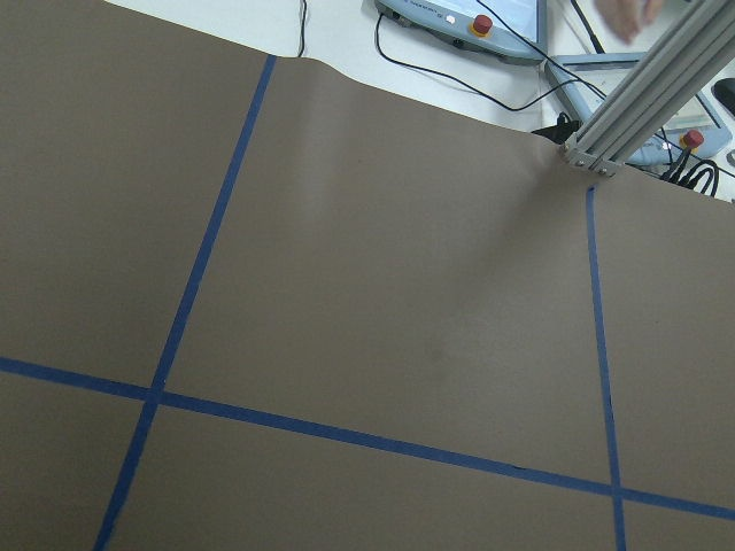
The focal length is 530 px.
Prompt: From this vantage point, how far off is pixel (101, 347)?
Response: 40.9 centimetres

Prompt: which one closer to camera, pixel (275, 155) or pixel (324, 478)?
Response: Pixel (324, 478)

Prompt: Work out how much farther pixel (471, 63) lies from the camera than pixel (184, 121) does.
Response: 33.3 centimetres

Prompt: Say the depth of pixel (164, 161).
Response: 50.1 centimetres

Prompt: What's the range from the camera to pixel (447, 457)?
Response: 44.3 centimetres

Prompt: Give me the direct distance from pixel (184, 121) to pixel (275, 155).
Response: 9.4 centimetres

